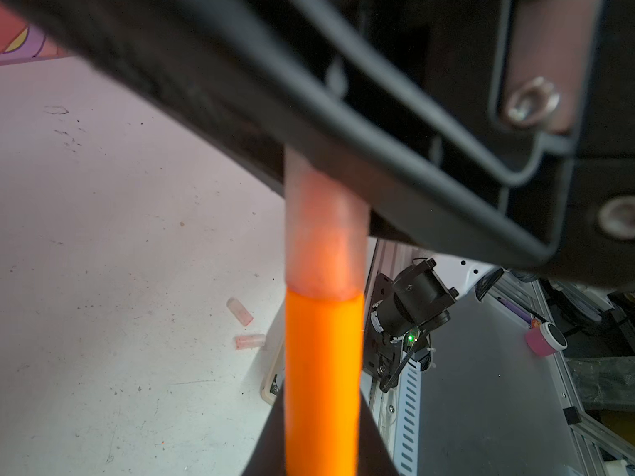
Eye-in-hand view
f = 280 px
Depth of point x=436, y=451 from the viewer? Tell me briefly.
Maybe 0.410 m.

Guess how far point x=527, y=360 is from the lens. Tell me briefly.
About 0.648 m from the camera.

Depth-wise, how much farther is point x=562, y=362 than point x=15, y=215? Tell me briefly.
Close to 0.383 m.

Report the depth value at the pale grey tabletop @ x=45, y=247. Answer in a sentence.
I'd estimate 0.327 m.

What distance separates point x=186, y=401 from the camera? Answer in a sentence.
I'd say 0.306 m.

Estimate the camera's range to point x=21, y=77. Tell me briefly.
Estimated at 0.448 m.

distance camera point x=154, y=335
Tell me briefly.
Looks like 0.328 m.

